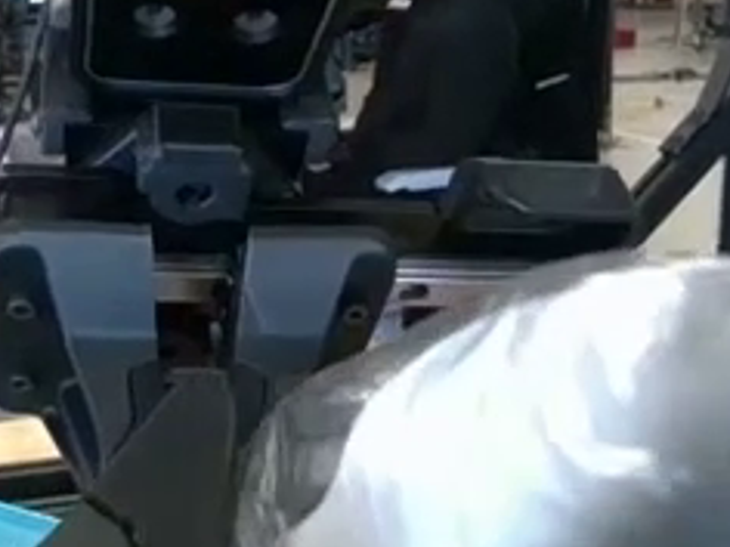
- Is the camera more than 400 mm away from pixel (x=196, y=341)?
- no
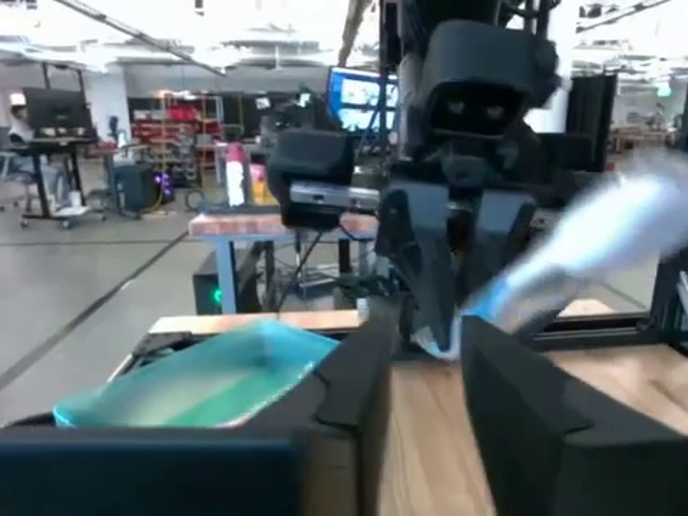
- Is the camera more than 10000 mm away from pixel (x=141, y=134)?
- no
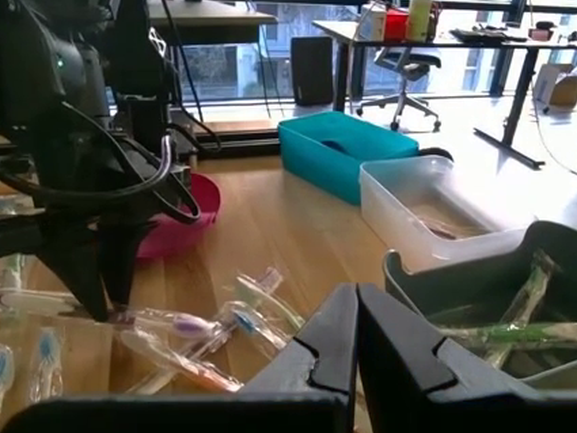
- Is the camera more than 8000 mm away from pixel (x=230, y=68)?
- no
